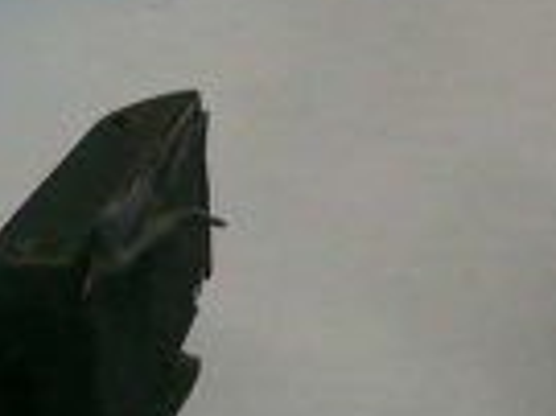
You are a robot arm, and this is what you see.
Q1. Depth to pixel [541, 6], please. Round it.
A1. Around 15 centimetres

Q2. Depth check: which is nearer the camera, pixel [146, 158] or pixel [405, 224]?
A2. Pixel [146, 158]

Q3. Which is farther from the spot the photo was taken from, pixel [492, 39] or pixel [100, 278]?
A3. Pixel [492, 39]

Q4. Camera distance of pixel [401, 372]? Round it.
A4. Around 13 centimetres

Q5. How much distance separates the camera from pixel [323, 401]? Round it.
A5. Around 13 centimetres

